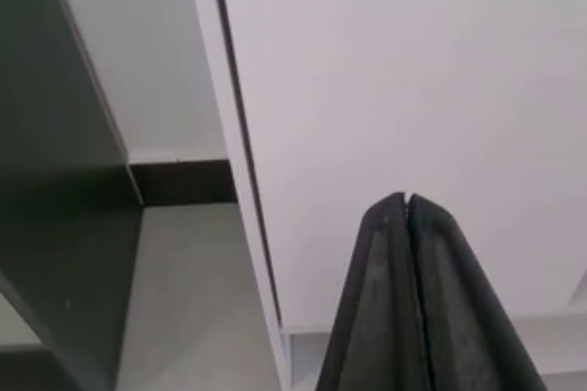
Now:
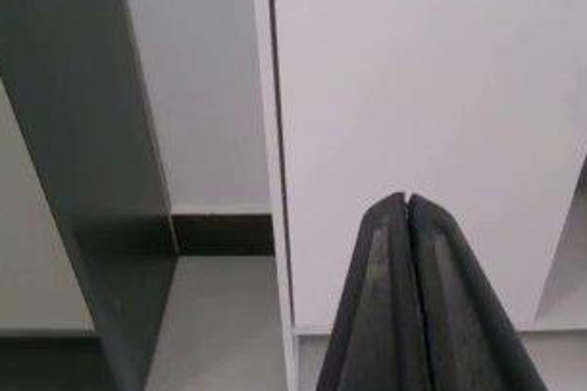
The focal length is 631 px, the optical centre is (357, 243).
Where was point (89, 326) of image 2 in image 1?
[31, 339]
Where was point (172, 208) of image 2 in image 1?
[129, 157]
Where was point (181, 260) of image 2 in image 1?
[148, 213]
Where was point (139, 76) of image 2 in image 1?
[67, 2]
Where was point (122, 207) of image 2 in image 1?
[60, 183]
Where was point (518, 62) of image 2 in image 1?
[585, 20]
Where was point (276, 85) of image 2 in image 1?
[234, 63]
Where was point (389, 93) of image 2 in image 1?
[398, 68]
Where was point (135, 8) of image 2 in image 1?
out of view
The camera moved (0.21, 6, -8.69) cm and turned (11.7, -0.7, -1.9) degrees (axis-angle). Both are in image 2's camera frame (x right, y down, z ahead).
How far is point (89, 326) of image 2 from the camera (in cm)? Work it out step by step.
In image 1: (31, 339)
Lens distortion: small
With the camera's turn undone = (31, 339) rotated by (-11.7, 0.7, 1.9) degrees = (19, 464)
Parallax in y = 464 − 326 = 138 px
Pixels from centre = 464 − 243 = 221 px
Depth = (focal length × move down − pixels from centre × move ahead) ÷ parallax = (631 × 6 − 221 × (-8.69)) ÷ 138 = (3786 − (-1920.49)) ÷ 138 = 5706.49 ÷ 138 = 41.4 cm
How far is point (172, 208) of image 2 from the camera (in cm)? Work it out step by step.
In image 1: (129, 157)
Lens distortion: small
With the camera's turn undone = (129, 157) rotated by (-11.7, 0.7, 1.9) degrees = (140, 279)
Parallax in y = 279 − 208 = 71 px
Pixels from centre = 279 − 243 = 36 px
Depth = (focal length × move down − pixels from centre × move ahead) ÷ parallax = (631 × 6 − 36 × (-8.69)) ÷ 71 = (3786 − (-312.84)) ÷ 71 = 4098.84 ÷ 71 = 57.7 cm
